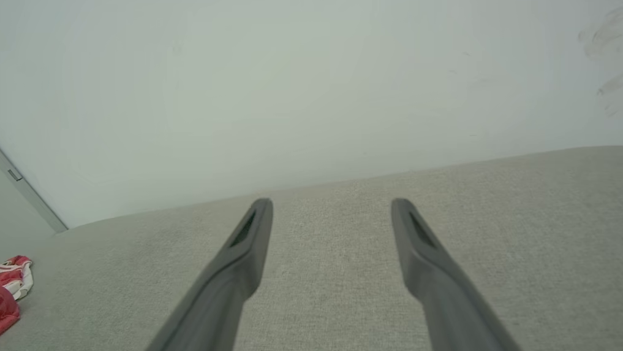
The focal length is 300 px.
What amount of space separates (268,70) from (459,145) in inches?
15.68

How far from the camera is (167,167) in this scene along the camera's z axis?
2.463 ft

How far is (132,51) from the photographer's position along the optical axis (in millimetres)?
628

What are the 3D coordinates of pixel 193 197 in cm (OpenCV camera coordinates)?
(-30.0, 5.7, 78.0)

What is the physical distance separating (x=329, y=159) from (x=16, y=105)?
794 millimetres

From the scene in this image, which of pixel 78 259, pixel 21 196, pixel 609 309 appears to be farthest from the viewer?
pixel 21 196

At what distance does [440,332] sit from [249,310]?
0.25 meters

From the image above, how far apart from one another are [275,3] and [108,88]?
0.42 m

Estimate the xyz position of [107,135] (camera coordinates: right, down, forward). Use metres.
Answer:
(-0.490, -0.096, 0.742)

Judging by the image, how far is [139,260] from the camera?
0.42 metres

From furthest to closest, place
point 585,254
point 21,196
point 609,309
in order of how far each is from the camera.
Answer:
point 21,196 > point 585,254 > point 609,309

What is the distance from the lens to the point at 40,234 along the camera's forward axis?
2.926ft

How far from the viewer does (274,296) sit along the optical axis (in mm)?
289

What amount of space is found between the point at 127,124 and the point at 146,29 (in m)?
0.23

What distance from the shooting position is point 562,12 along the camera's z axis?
1.460 ft

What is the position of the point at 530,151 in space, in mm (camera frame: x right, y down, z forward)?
(421, -48, 551)

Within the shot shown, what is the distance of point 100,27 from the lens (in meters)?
0.62

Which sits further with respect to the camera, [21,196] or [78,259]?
[21,196]

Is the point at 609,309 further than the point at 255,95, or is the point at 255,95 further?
the point at 255,95

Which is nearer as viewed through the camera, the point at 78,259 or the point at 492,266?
the point at 492,266

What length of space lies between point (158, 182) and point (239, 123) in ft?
0.97

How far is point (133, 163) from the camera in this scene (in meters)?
0.77

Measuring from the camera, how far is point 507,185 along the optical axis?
346 mm
